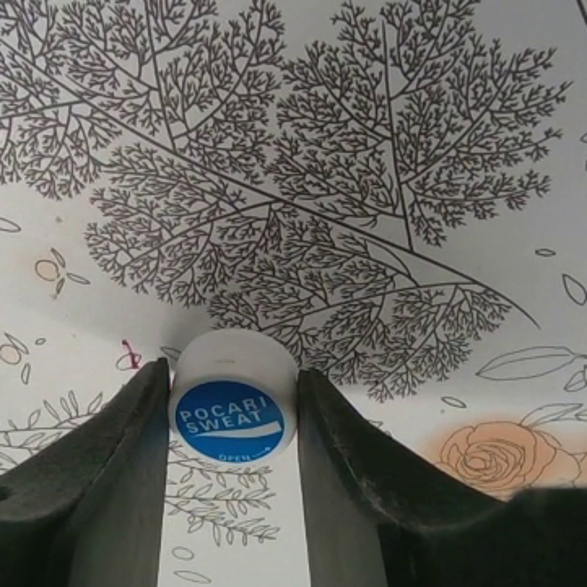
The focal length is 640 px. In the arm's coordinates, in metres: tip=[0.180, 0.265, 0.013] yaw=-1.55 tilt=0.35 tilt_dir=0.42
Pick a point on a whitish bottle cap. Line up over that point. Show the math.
Whitish bottle cap: at (231, 417)
Going straight down, the gripper lands at: (234, 378)
Offset right in the image ≈ 0.001 m
Offset up in the image ≈ 0.001 m
Image right, in the arm's axes = (cos(yaw), sin(yaw)) = (cos(-1.55), sin(-1.55)) = (0.021, -1.000)
Image up, in the arm's axes = (-sin(yaw), cos(yaw)) = (1.000, 0.021)
Move = offset right × image right + offset up × image up = 0.001 × (0.021, -1.000) + 0.001 × (1.000, 0.021) = (0.001, -0.001) m
Target = tip + move = (0.180, 0.265) + (0.001, -0.001) = (0.181, 0.264) m
Distance to move = √(0.001² + (-0.001)²) = 0.001 m
Already lined up (within 0.02 m)? 0.001 < 0.02, so yes
